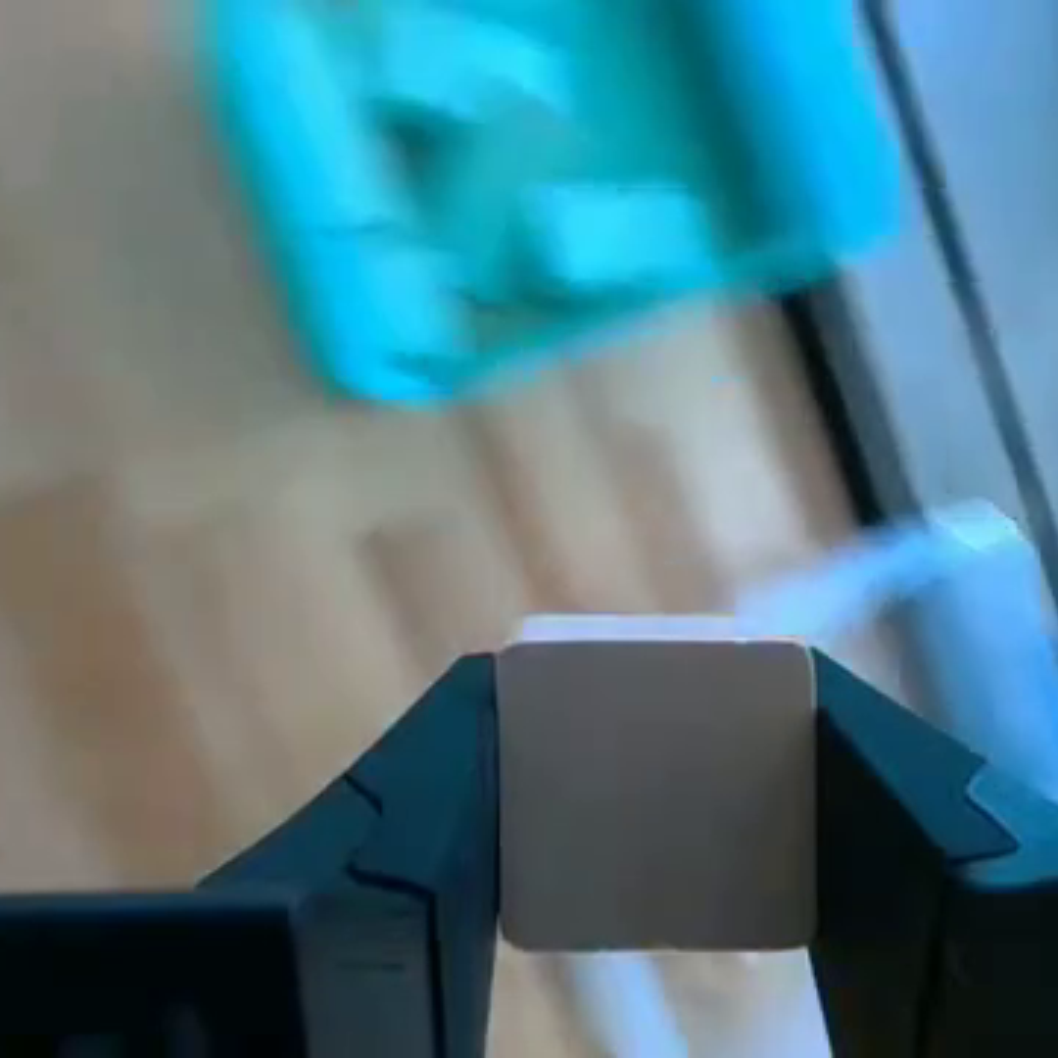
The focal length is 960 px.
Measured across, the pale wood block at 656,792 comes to 28 millimetres.
